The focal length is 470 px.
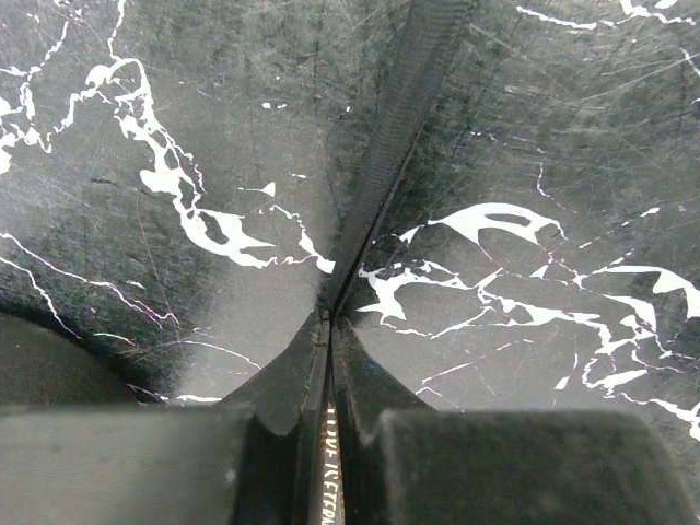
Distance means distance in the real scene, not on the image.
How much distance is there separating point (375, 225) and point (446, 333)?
1.70 inches

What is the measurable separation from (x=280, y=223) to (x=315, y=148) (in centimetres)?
2.5

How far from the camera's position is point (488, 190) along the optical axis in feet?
0.38

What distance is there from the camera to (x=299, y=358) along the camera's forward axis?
4.03 inches

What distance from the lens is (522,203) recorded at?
116 millimetres

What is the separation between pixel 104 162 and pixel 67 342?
0.08 m

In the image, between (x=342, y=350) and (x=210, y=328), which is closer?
(x=342, y=350)

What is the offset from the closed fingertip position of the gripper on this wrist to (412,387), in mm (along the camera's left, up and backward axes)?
(-28, -24, -14)

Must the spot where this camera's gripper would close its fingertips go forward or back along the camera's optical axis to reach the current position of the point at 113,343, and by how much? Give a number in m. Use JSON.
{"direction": "forward", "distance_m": 0.025}

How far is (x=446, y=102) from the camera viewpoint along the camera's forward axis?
0.344ft

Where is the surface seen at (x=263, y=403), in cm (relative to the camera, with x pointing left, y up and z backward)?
(1.4, -2.3, -7.8)

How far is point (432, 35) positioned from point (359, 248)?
5.7 cm

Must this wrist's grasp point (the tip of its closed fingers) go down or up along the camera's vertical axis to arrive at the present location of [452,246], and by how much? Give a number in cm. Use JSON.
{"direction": "up", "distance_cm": 2.3}

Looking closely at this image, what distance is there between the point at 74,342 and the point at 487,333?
0.495 feet

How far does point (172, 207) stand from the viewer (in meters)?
0.13

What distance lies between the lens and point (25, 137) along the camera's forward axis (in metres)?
0.13

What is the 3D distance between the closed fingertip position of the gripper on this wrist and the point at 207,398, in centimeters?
7.2

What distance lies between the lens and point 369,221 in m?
0.13

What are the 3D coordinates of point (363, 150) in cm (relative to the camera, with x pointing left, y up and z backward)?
(-0.3, 2.7, -11.4)

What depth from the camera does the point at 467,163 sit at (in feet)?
0.37

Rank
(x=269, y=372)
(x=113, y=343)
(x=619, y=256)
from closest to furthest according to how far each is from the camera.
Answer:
(x=269, y=372), (x=619, y=256), (x=113, y=343)

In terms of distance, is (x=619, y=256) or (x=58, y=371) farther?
(x=58, y=371)

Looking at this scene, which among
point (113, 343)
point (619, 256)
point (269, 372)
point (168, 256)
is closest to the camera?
point (269, 372)

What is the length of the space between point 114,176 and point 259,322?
0.203 feet

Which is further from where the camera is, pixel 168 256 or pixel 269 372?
pixel 168 256

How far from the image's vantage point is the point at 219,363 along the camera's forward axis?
0.17 meters

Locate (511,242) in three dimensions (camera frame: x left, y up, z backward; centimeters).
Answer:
(-4.2, 0.5, -12.3)
